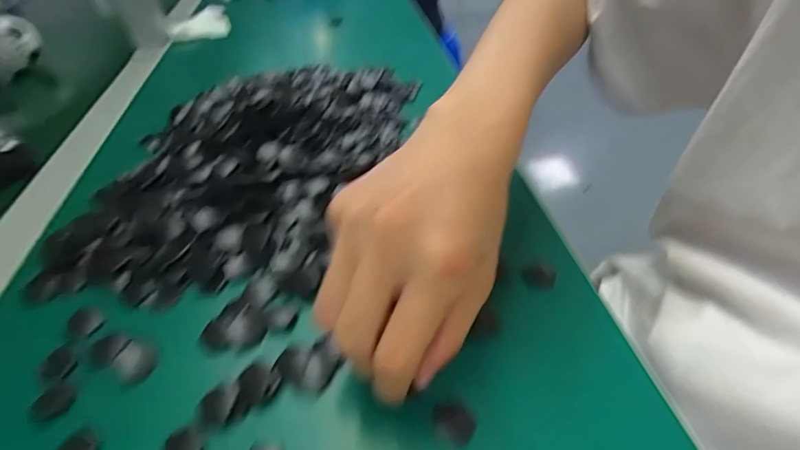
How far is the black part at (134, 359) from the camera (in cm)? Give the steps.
Edge pixels: (153, 346), (119, 382)
Real size: about 2.6 cm
Size in pixels = sqrt((153 - 119)^2 + (382 - 346)^2) = 50 px
Focal length: about 440 px
Depth = focal length * real size / size in pixels = 440 * 2.6 / 50 = 22.9 cm
